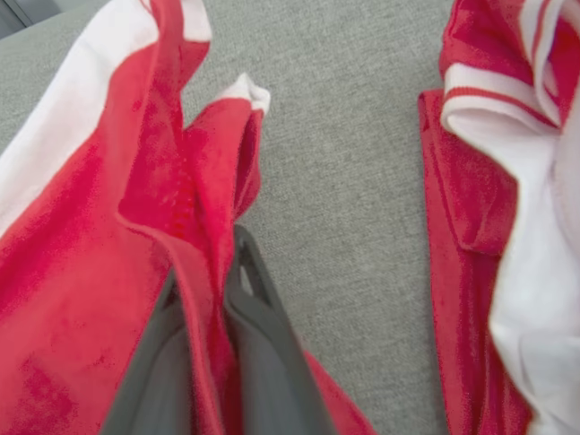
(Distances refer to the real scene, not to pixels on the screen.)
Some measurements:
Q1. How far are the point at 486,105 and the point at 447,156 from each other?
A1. 2.1 cm.

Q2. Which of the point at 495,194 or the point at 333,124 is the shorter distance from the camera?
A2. The point at 495,194.

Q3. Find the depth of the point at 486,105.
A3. 15.1 cm.

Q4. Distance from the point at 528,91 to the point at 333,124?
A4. 6.6 cm.

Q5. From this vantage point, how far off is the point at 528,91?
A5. 15.2 cm.

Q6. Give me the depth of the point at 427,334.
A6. 15.3 cm.

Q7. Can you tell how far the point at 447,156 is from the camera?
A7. 16.5 cm.

